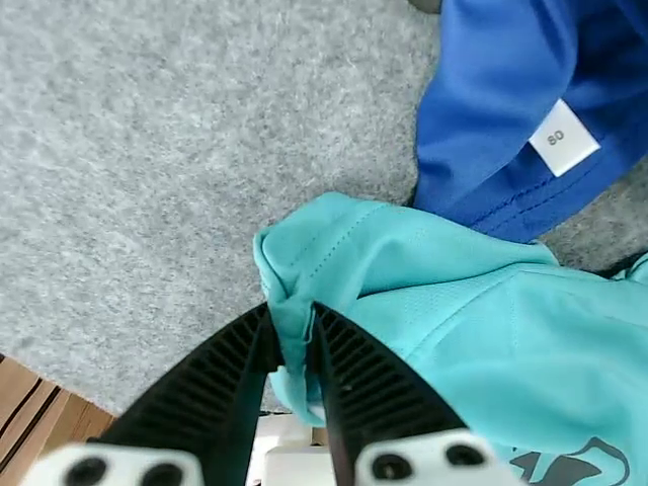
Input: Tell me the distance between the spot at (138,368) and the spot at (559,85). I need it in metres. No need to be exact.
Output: 0.21m
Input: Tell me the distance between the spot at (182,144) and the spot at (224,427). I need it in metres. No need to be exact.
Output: 0.10m
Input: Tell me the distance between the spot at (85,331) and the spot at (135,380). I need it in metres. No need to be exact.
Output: 0.04m
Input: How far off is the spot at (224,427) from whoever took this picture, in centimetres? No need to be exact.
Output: 8cm
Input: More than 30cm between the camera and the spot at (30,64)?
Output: no
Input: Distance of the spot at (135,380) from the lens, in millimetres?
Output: 228mm
